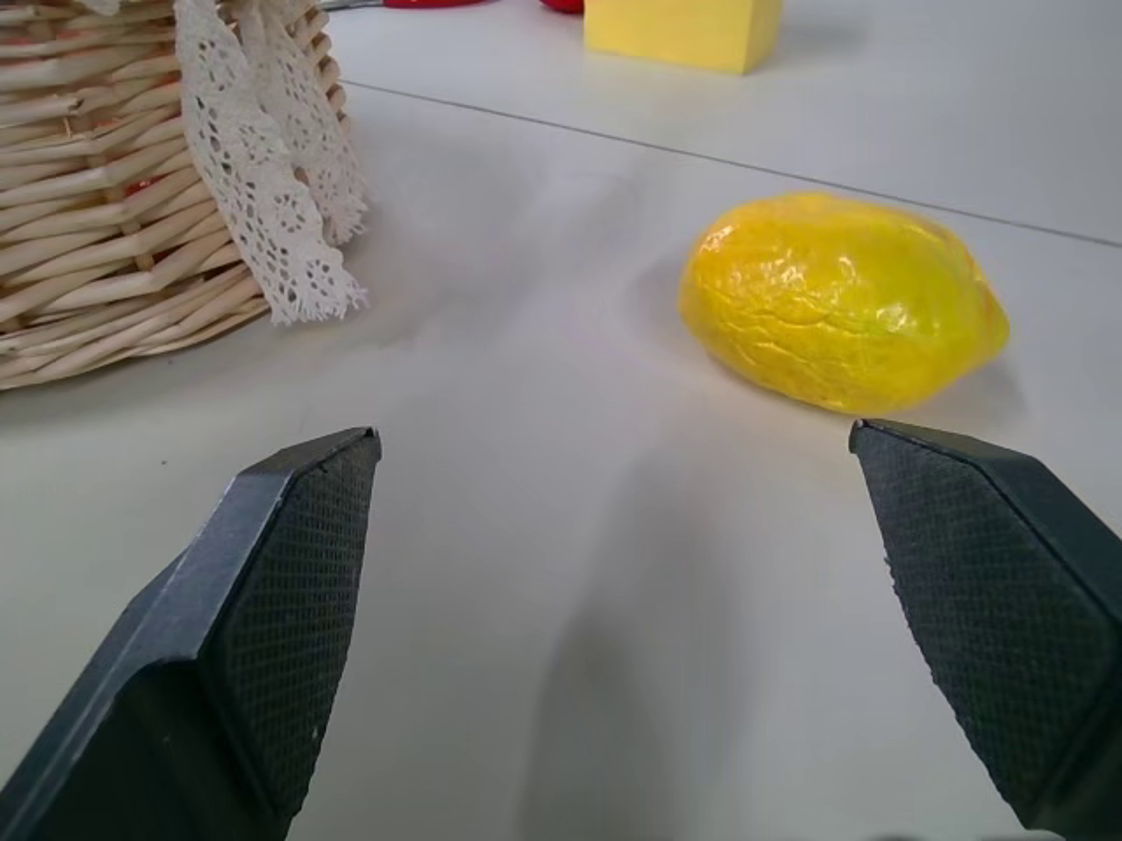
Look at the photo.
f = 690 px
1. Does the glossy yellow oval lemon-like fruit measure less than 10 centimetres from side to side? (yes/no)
yes
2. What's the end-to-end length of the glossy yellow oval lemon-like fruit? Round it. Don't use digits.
eight centimetres
